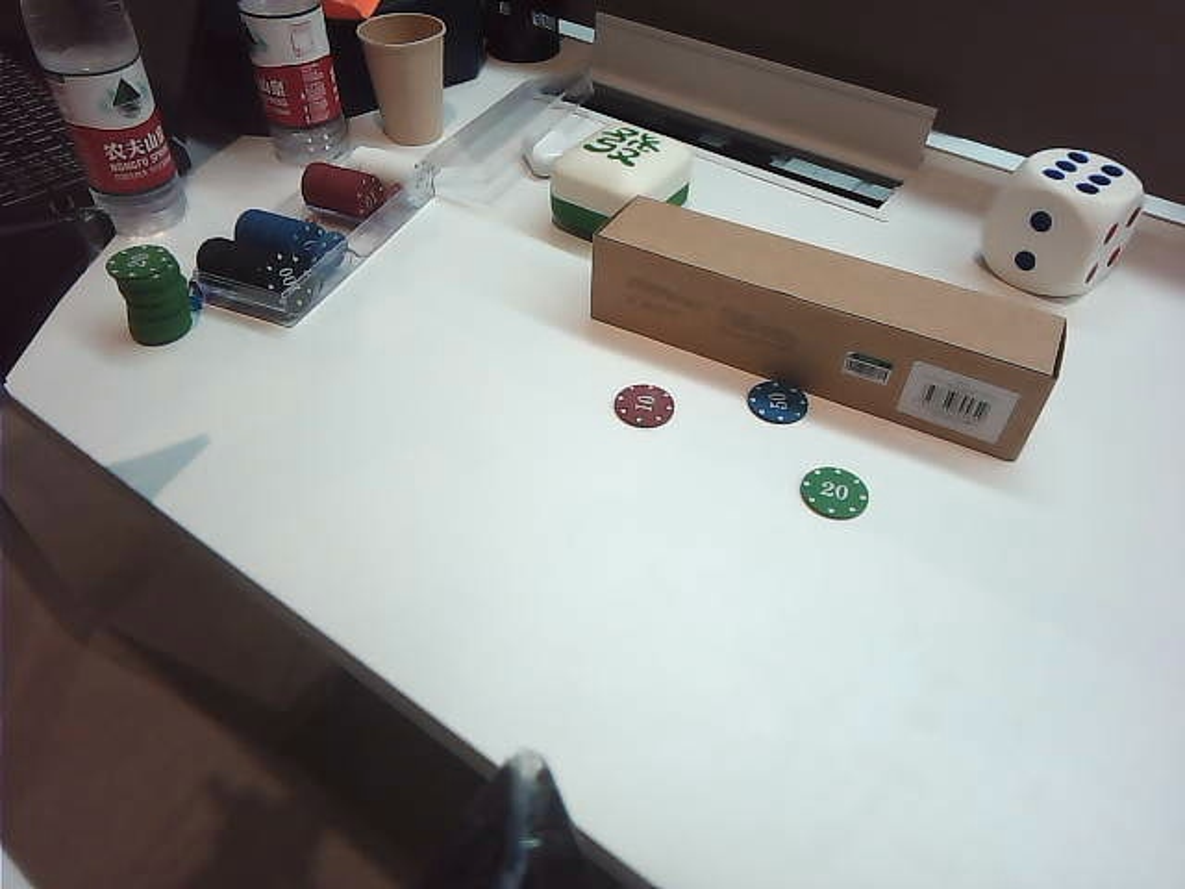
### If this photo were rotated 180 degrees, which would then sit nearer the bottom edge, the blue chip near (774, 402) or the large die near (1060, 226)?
The large die.

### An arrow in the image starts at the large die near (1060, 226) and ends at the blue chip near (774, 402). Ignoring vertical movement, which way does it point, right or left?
Left.

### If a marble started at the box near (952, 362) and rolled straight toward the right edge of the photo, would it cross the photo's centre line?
No.

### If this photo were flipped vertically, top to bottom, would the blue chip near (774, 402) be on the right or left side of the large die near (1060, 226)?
Left.

